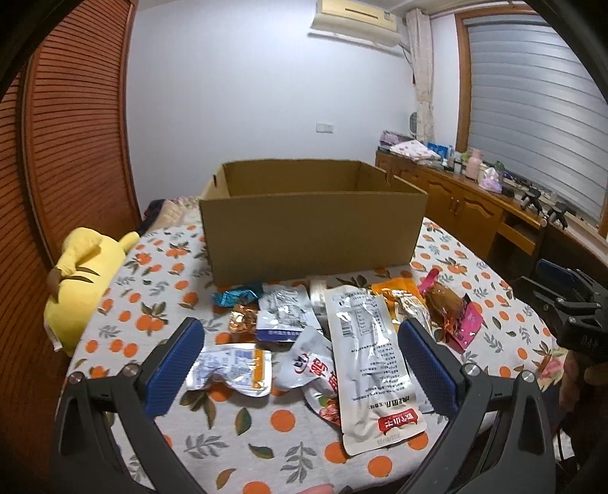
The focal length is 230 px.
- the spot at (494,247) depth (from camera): 1.083 m.
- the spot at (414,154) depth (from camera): 1.661 m.
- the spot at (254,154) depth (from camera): 1.987 m.
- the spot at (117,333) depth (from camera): 0.207 m.
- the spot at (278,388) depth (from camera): 0.168 m.
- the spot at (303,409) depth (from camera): 0.166 m.
